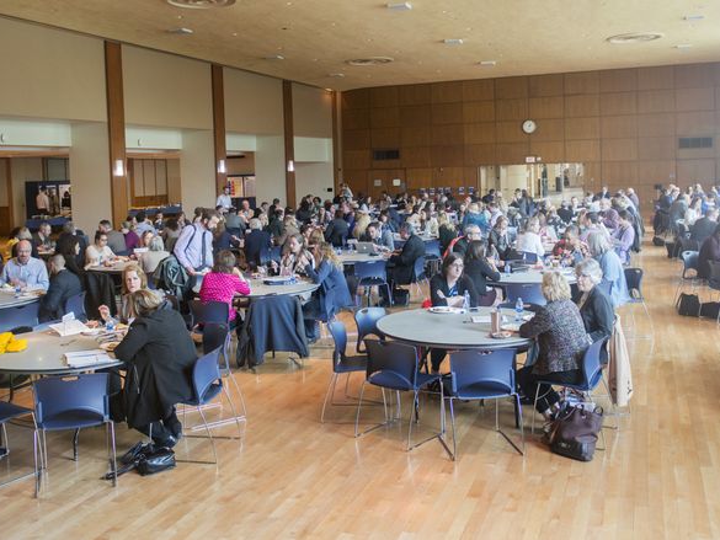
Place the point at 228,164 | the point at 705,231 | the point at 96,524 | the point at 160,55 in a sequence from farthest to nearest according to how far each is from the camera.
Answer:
the point at 228,164 > the point at 160,55 > the point at 705,231 > the point at 96,524

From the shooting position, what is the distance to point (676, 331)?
1037 cm

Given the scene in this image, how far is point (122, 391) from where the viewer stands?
19.4 feet

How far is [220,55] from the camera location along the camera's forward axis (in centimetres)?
2015

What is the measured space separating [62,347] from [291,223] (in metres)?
8.05

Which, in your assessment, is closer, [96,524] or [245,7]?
[96,524]

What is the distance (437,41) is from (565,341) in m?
14.3

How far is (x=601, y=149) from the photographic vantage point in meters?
27.3

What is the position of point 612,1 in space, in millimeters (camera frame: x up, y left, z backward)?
(4926, -4630, -15423)

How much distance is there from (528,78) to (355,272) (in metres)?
18.4

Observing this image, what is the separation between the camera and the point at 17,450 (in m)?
6.42

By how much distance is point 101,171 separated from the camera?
17.7m

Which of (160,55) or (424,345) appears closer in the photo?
(424,345)

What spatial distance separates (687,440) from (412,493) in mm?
2286

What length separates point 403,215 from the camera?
776 inches

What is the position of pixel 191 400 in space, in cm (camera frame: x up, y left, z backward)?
(-91, 118, -582)

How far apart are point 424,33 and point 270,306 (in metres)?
11.3

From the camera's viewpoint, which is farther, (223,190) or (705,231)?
(223,190)

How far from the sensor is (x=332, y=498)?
5.39 metres

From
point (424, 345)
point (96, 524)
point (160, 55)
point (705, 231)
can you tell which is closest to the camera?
point (96, 524)

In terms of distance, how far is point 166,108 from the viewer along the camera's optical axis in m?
19.5

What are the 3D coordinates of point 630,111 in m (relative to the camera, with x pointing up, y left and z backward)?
(5.07, -8.63, -26.82)

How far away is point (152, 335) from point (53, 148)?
1339 cm
